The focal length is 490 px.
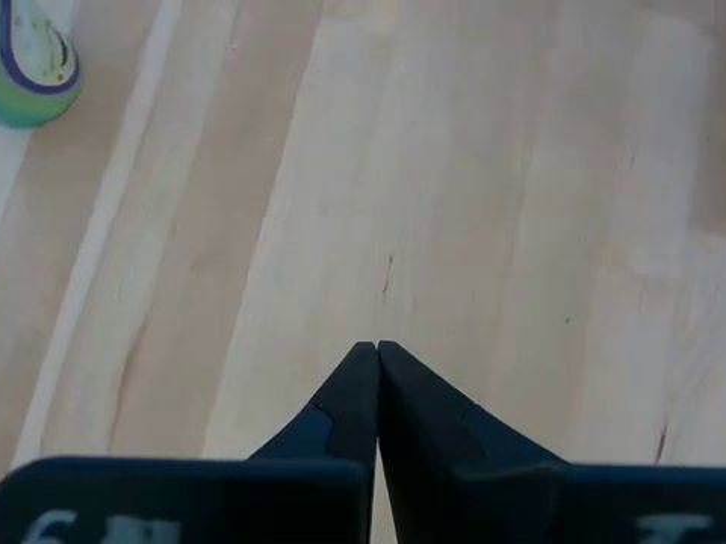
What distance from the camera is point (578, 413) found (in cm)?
27.1

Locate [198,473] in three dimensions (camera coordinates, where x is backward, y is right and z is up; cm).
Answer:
(-3.4, -1.2, -1.4)

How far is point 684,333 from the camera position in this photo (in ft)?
0.931

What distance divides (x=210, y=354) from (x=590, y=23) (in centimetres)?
30.0

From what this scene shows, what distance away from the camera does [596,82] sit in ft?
0.994

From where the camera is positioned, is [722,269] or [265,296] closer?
[265,296]

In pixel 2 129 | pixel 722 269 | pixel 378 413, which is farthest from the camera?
pixel 722 269

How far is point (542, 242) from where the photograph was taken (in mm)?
284

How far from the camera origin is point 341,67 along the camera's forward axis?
29.0 centimetres

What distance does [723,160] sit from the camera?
0.302m

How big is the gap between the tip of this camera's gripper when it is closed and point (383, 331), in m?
0.159

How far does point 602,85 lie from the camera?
11.94 inches

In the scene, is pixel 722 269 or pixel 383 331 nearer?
pixel 383 331

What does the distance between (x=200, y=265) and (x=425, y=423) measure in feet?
0.721

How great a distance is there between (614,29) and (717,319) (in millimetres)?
182

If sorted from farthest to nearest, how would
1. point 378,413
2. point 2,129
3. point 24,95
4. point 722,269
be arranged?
point 722,269
point 2,129
point 24,95
point 378,413

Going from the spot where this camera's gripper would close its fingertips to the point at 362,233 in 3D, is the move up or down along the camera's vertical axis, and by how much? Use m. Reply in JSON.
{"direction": "up", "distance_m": 0.042}

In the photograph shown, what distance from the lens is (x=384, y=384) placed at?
0.085 metres

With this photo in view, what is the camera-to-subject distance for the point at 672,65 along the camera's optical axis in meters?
0.309

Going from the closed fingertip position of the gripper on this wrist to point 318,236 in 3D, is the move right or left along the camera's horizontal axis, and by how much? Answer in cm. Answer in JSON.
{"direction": "left", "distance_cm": 2.7}

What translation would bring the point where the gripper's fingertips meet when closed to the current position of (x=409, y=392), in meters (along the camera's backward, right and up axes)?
(0.030, 0.006, 0.001)

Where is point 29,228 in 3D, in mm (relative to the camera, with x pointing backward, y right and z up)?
(-257, -186, 24)

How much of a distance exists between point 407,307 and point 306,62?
156 millimetres

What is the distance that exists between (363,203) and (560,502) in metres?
0.247

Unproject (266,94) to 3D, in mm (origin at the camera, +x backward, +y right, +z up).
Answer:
(-283, -57, 104)

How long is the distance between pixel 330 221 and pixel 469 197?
0.265 feet
